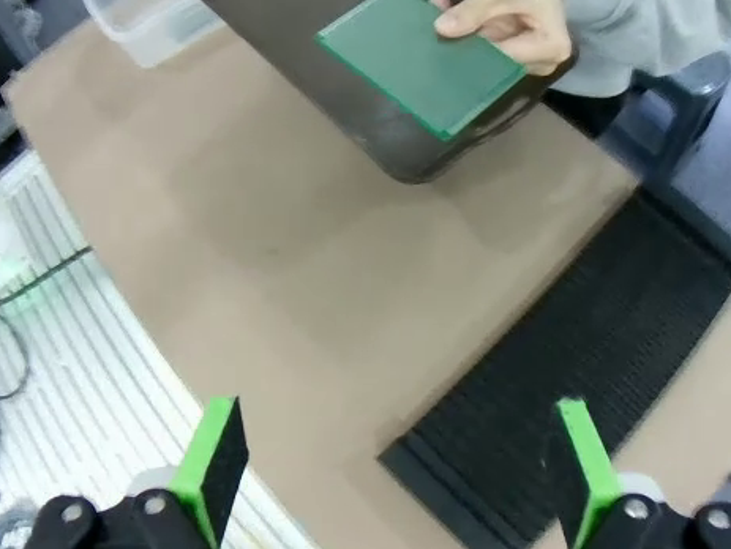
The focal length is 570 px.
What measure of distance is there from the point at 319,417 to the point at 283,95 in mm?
449

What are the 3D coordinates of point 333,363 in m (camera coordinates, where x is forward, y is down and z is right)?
(0.634, 0.100, -0.036)

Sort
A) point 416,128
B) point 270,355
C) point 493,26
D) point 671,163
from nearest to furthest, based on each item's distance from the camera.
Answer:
1. point 493,26
2. point 416,128
3. point 270,355
4. point 671,163

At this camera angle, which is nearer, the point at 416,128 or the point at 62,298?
the point at 416,128

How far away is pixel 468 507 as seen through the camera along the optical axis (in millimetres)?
532

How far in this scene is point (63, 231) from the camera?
2.890 ft

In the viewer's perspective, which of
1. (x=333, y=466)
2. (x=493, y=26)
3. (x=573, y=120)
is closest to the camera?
(x=493, y=26)

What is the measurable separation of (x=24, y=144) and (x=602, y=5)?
2.04 meters

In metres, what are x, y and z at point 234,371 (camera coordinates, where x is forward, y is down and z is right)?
(0.639, 0.112, -0.152)

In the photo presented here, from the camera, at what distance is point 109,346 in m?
0.81

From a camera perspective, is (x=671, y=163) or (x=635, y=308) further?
(x=671, y=163)

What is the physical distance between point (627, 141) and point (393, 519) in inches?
57.41

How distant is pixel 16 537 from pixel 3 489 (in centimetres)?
8.2

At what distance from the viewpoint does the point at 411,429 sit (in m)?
0.58

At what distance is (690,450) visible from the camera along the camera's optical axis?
0.55 meters

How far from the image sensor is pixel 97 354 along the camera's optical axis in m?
0.80

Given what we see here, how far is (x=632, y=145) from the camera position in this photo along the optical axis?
1.60m

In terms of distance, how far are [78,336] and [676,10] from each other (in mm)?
910

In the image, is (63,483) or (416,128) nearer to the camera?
(416,128)

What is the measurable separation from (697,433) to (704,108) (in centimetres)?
111.6

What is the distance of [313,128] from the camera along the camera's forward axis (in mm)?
751

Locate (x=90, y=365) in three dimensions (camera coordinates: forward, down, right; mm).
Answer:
(798, 142, -422)

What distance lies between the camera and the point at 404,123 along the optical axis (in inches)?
21.44
